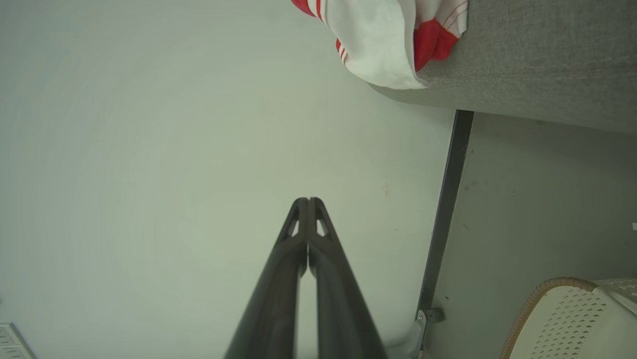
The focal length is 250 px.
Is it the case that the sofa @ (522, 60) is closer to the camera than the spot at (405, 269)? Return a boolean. True
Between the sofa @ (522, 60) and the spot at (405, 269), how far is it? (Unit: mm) Approx. 723 millimeters.
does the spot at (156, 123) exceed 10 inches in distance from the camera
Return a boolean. True
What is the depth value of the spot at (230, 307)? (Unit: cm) Approx. 74.7 centimeters.
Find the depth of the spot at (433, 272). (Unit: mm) Approx. 798 millimeters.
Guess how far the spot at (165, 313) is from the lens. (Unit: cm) Approx. 71.4 centimeters.
